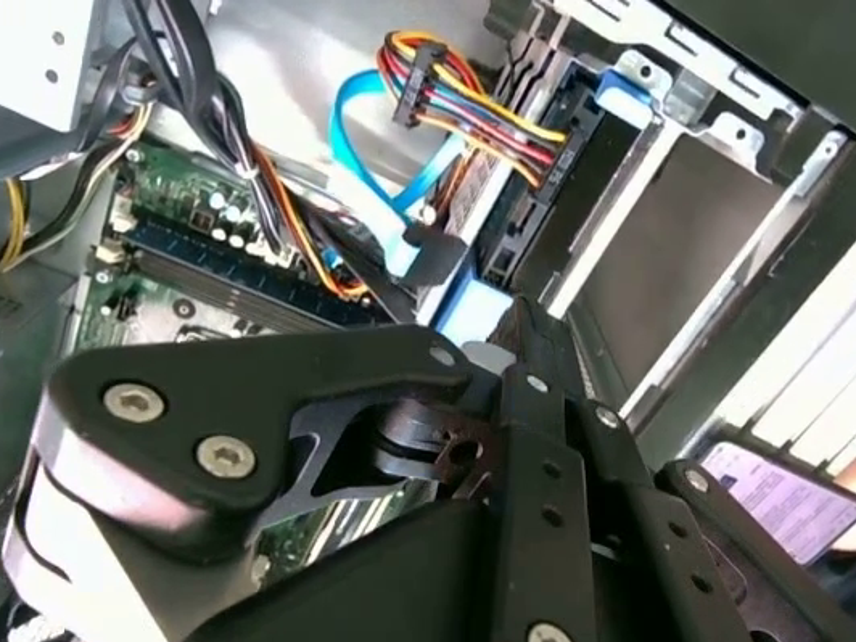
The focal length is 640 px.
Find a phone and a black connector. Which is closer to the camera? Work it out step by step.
Phone: at (805, 514), depth ≈ 49.1 cm
Black connector: at (430, 55), depth ≈ 18.1 cm
Depths: 18.1 < 49.1
Closer to the camera: black connector
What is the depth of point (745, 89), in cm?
17.4
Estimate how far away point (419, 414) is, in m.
0.11
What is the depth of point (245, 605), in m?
0.06
